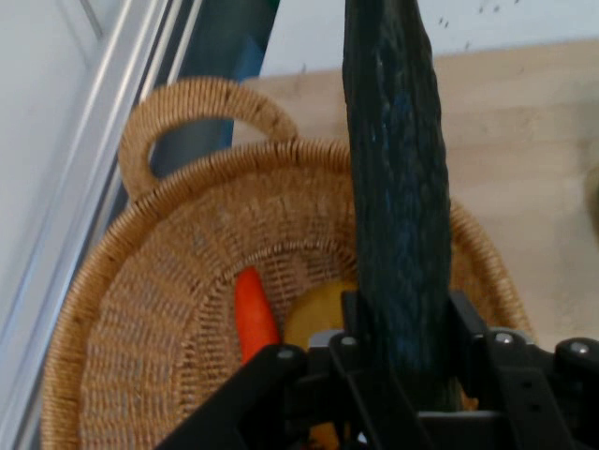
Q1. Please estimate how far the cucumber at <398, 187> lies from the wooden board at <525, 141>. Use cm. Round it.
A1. 24

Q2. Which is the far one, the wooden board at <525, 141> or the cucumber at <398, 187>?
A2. wooden board

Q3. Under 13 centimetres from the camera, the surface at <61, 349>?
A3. No.

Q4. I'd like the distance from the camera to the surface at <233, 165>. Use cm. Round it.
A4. 34

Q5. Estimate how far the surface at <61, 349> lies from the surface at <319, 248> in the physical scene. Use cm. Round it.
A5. 16

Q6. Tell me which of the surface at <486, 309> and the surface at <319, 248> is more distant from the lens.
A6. surface at <319, 248>

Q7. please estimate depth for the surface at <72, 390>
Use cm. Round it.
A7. 33

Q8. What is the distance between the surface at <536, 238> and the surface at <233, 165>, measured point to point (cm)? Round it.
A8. 18

